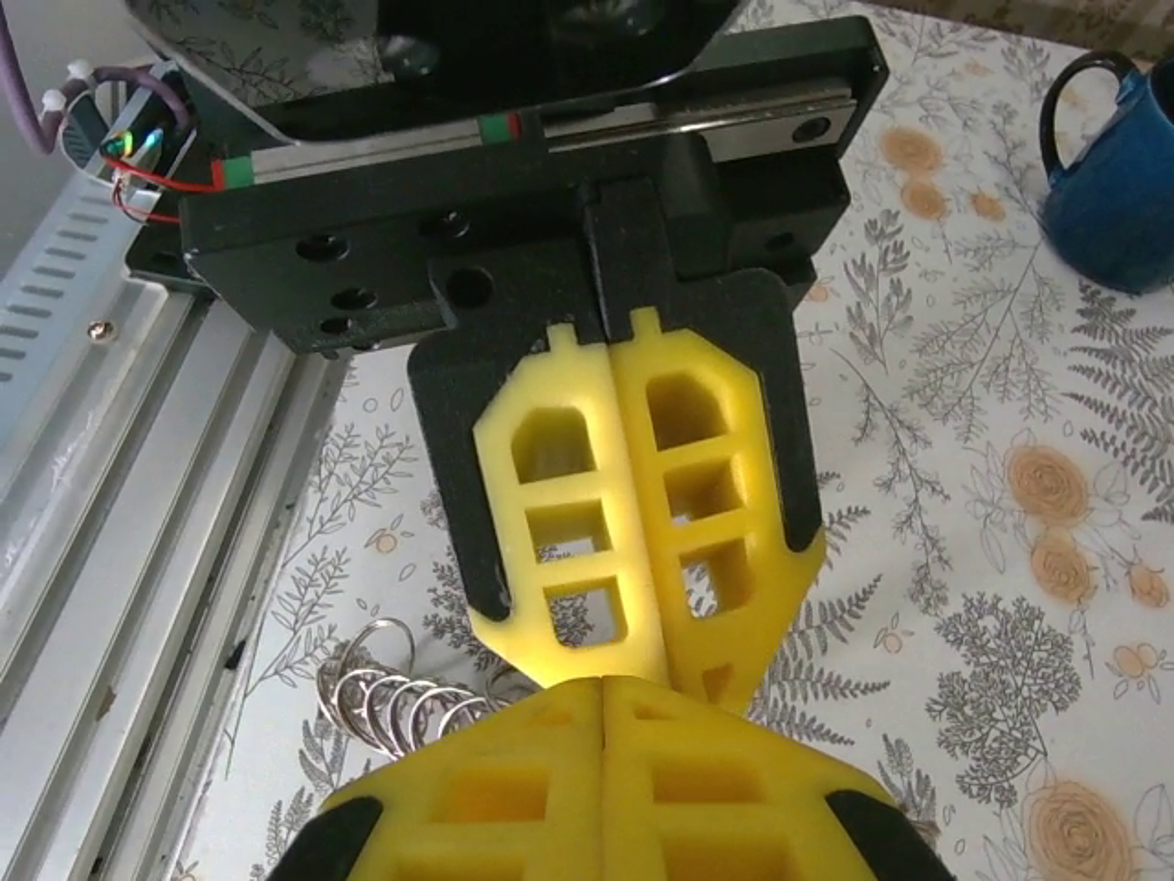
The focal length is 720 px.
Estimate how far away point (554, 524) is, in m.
0.101
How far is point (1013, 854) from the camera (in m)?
0.253
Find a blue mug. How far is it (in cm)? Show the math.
Position in the image: (1107, 219)
Opposite edges: (1107, 52), (1107, 287)
Size in the image = 287 − 52 = 235 px
Actual size ≈ 11.7 cm
Distance from the camera = focal length × actual size ÷ size in the image = 720 × 11.7 ÷ 235 = 35.8 cm
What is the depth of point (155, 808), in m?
0.231
